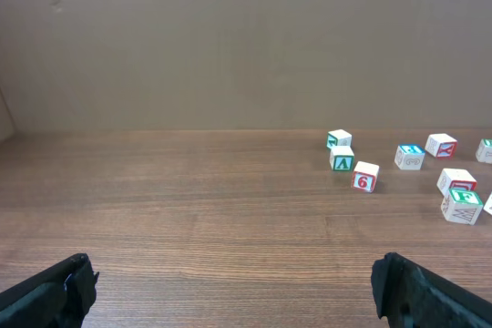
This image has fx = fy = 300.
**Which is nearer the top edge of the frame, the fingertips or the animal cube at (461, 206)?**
the animal cube at (461, 206)

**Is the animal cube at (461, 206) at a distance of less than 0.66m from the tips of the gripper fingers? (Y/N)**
Y

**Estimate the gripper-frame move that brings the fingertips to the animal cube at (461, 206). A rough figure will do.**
26cm to the right, 12cm down, 22cm forward

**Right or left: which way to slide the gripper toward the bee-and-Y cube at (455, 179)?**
right

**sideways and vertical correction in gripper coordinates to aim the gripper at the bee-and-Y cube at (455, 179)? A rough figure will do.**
29cm to the right, 12cm down

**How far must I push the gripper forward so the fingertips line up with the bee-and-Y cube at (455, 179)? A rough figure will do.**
27cm

